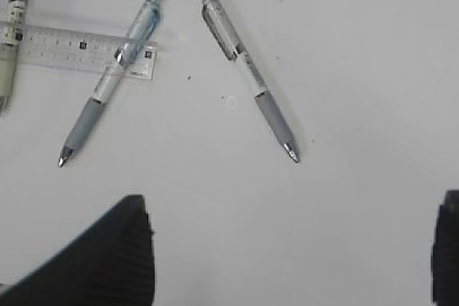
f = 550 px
Q1. Coming at the grey pen at (x=216, y=17) from the side nearest the gripper: is that from the left or right in the image?
A1. Right

Q2. If the blue-grey pen at (x=146, y=23) tows the grey pen at (x=216, y=17) behind it, which way is the pair heading in the image, right or left?
A2. Left

Q3. Of the right or left border of the picture, which does the blue-grey pen at (x=146, y=23) sit away from?
A3. Right

